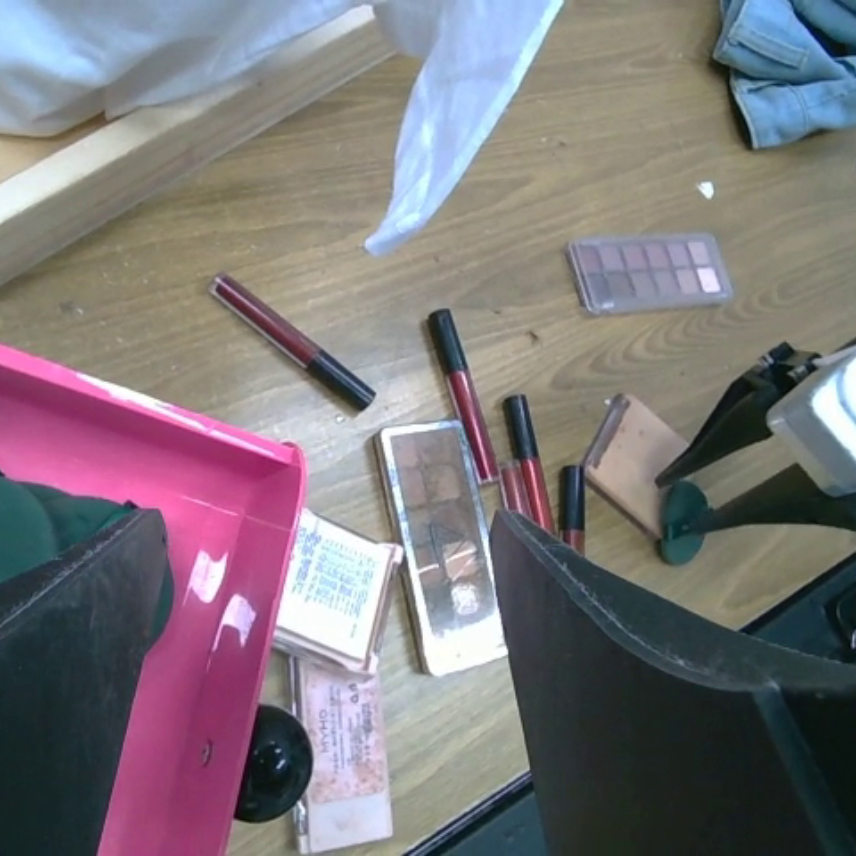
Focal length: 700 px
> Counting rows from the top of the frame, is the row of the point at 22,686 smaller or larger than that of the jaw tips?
The row number is larger for the point at 22,686.
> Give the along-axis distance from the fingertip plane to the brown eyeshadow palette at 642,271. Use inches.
The gripper's remaining advance to be level with the brown eyeshadow palette at 642,271 is 12.2 in.
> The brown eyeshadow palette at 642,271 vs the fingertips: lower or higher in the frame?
The brown eyeshadow palette at 642,271 is higher in the frame.
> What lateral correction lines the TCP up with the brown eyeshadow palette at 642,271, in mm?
In the left-right direction, the brown eyeshadow palette at 642,271 is displaced from the claw by 203 mm right.
